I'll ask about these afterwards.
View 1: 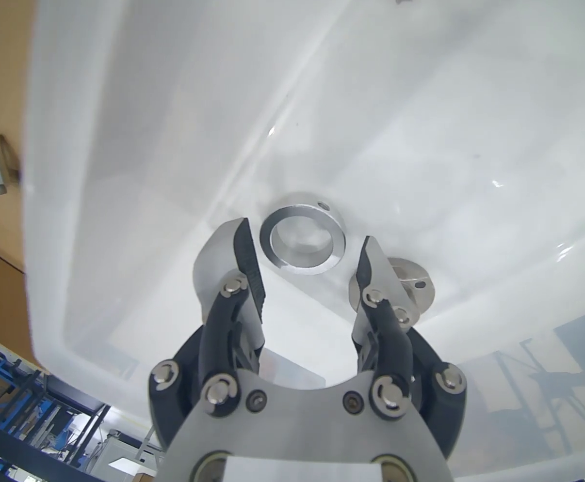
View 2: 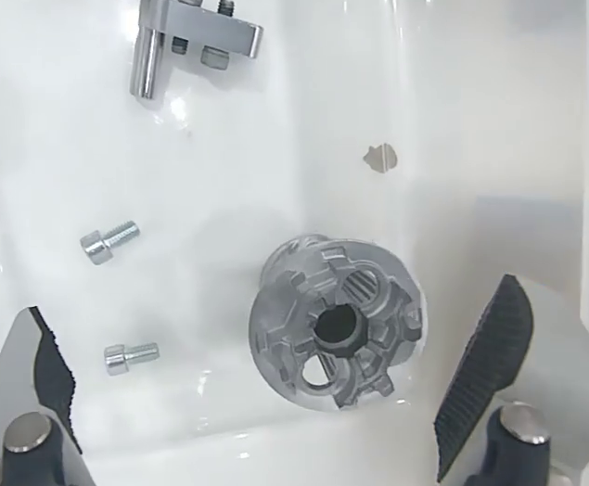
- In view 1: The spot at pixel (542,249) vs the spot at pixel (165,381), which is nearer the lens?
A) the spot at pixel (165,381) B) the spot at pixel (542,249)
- A) the spot at pixel (165,381)
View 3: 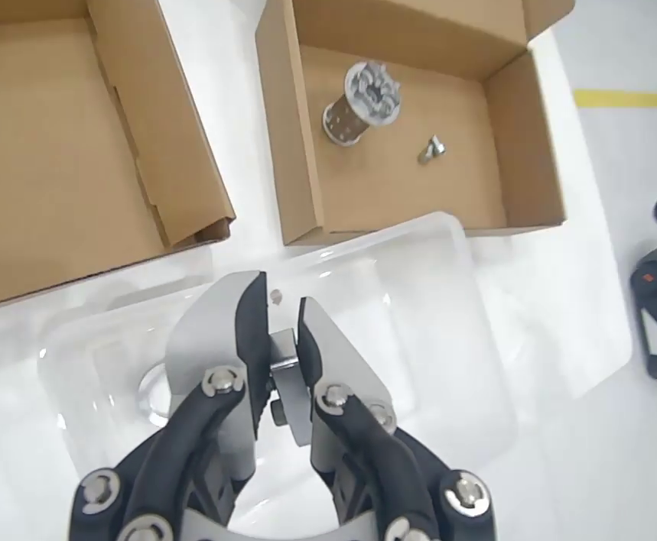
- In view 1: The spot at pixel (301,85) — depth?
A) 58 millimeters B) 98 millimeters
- B) 98 millimeters
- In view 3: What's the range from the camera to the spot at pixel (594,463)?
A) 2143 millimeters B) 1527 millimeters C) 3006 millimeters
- B) 1527 millimeters
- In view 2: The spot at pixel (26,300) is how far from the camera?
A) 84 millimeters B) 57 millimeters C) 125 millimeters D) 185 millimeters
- D) 185 millimeters
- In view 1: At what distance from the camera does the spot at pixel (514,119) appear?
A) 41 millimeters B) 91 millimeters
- B) 91 millimeters
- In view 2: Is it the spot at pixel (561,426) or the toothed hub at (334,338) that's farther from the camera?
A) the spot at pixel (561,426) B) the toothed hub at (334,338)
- B) the toothed hub at (334,338)
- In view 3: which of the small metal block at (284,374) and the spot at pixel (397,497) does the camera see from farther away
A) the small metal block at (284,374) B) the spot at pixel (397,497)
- A) the small metal block at (284,374)
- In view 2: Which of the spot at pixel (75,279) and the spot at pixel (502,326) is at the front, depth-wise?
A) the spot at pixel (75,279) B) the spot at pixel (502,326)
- B) the spot at pixel (502,326)
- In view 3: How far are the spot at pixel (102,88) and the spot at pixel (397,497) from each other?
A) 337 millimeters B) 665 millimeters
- A) 337 millimeters
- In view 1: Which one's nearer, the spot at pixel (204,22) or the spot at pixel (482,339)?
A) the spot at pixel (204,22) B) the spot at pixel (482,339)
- A) the spot at pixel (204,22)
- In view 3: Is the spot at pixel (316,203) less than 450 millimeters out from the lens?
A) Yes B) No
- A) Yes
